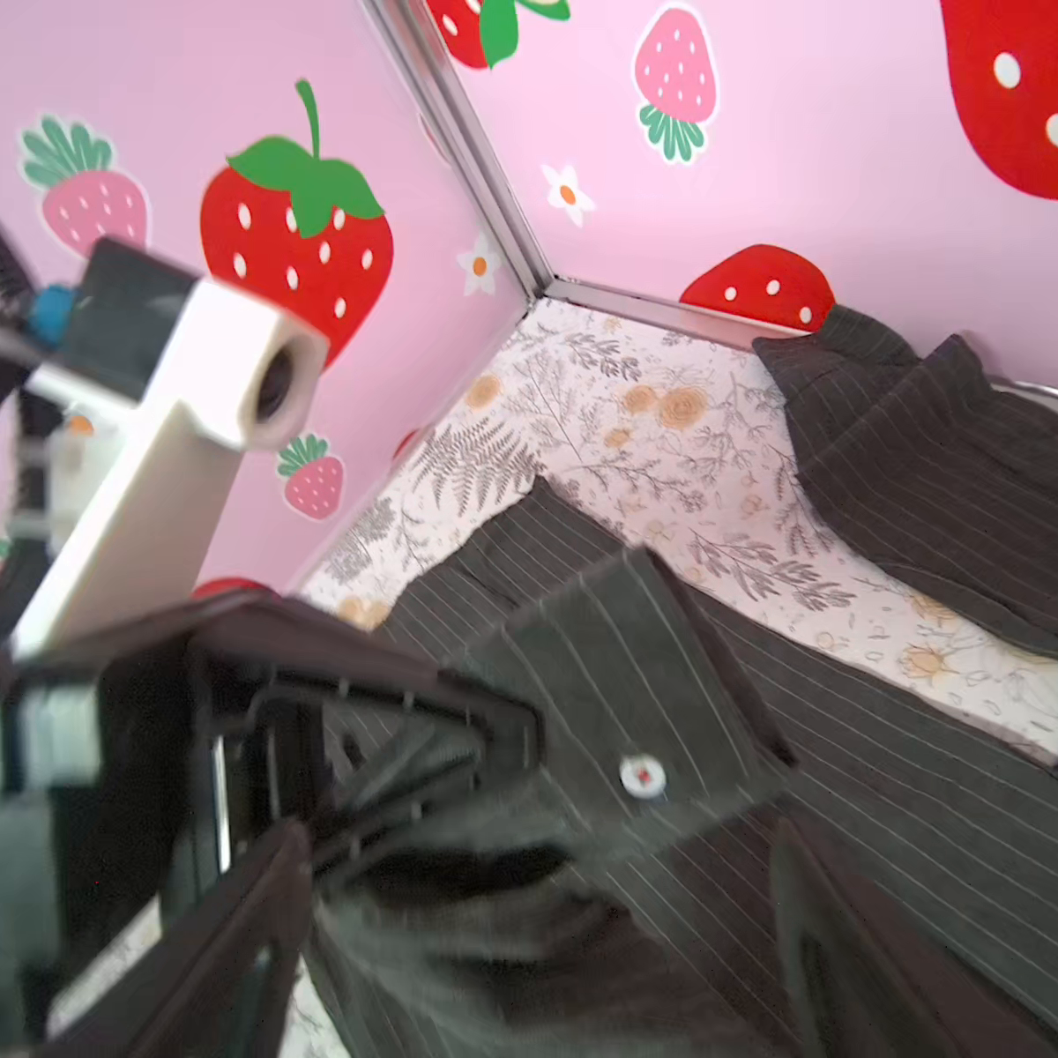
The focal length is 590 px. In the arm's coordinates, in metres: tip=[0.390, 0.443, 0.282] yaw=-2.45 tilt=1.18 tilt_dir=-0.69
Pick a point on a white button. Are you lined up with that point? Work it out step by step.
White button: pixel (641, 769)
Going straight down, the gripper lands at: (761, 959)
Error right in the image ~ 0.006 m (as if seen from straight overhead; perspective puts the point's pixel left of the landing spot)
Error up in the image ~ 0.025 m
Image right, in the arm's axes = (cos(yaw), sin(yaw)) = (cos(-2.45), sin(-2.45)) = (-0.770, -0.638)
Image up, in the arm's axes = (-sin(yaw), cos(yaw)) = (0.638, -0.770)
Move = error right * image right + error up * image up = 0.006 * (-0.770, -0.638) + 0.025 * (0.638, -0.770) = (0.011, -0.023) m
Goal = tip + move = (0.390, 0.443) + (0.011, -0.023) = (0.401, 0.420) m
Length of the move = sqrt(0.011**2 + (-0.023)**2) = 0.025 m
Lined up (within 0.02 m)? 0.025 >= 0.02, so no
